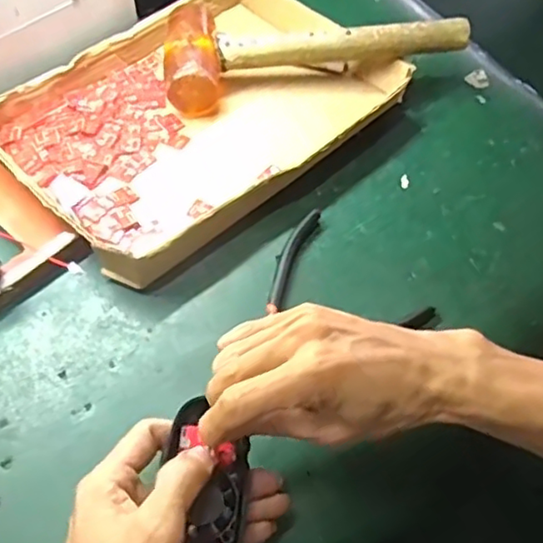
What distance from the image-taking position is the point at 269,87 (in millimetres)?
600

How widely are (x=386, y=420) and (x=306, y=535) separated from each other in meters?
0.11

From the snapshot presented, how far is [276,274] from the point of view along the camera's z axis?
482mm

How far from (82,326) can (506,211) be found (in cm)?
35.1

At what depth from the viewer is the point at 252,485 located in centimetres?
35.8

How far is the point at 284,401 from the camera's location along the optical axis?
12.30 inches

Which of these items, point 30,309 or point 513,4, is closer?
point 30,309

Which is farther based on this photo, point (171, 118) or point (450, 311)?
point (171, 118)

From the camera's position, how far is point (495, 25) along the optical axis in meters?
2.21

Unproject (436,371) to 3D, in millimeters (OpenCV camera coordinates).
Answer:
(90, 54, 338)

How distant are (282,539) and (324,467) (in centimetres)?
5.1

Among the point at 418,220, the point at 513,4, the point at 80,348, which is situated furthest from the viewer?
the point at 513,4

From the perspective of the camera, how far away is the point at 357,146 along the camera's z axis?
0.56 metres

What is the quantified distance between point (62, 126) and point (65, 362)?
0.22 meters

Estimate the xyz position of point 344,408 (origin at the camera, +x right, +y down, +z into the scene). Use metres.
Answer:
(0.038, 0.071, 0.324)

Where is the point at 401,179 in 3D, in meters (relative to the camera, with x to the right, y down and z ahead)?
(0.112, -0.080, 0.541)

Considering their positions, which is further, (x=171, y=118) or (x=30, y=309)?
(x=171, y=118)

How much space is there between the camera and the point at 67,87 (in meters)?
0.58

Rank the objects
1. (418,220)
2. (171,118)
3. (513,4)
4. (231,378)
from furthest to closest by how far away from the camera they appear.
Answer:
(513,4), (171,118), (418,220), (231,378)

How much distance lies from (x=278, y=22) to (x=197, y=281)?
32.7 centimetres

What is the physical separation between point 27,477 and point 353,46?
1.431 ft

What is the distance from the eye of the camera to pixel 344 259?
496mm

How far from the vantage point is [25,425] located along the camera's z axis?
420mm
